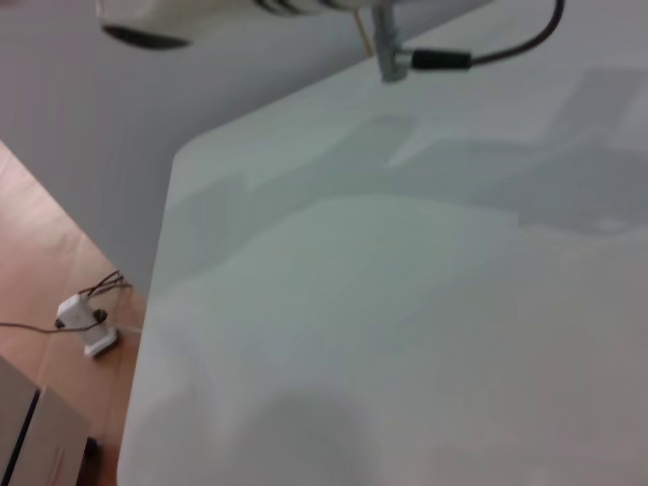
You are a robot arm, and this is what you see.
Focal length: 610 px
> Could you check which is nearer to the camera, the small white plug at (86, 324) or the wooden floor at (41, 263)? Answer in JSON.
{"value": "small white plug"}
